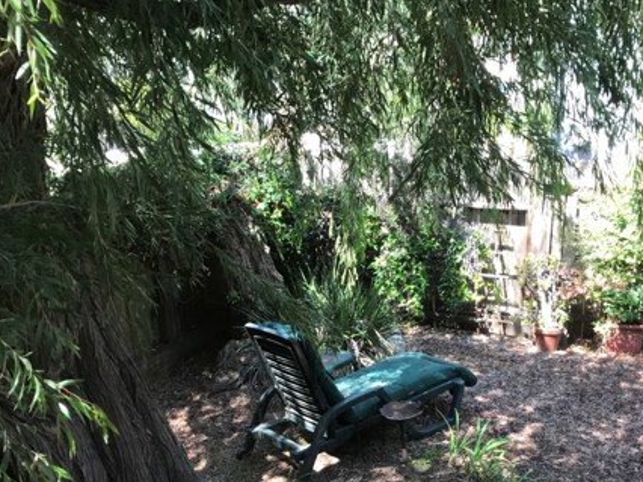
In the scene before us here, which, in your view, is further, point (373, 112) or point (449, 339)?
point (449, 339)

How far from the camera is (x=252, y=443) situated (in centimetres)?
388

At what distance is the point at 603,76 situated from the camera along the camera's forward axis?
1672 mm

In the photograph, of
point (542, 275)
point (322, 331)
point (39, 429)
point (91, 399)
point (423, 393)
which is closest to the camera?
point (39, 429)

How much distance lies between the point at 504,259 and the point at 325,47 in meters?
4.77

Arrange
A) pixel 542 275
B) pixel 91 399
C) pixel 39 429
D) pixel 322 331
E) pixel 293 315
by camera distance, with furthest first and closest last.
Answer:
pixel 542 275 → pixel 322 331 → pixel 293 315 → pixel 91 399 → pixel 39 429

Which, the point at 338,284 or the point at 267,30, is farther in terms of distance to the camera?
the point at 338,284

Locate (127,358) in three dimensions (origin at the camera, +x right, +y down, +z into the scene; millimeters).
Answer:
(-684, 420, 2291)

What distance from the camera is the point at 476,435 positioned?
12.5 feet

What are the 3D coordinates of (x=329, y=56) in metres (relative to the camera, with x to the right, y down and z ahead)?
(0.03, -0.61, 2.18)

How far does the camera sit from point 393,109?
2333 mm

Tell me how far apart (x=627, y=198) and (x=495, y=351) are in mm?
1821

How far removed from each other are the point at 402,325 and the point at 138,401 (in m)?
4.44

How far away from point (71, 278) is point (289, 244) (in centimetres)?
455

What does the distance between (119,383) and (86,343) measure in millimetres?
213

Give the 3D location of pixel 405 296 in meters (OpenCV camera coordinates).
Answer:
(0.87, 0.58, 6.54)

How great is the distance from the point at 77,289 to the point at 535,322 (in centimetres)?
527

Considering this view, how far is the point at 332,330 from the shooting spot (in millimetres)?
5249

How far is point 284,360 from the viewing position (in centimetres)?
358

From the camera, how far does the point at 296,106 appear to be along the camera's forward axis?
1.98 meters

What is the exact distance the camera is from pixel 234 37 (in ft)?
4.27

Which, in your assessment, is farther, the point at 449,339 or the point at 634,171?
the point at 449,339

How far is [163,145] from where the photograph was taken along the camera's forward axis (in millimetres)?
1341
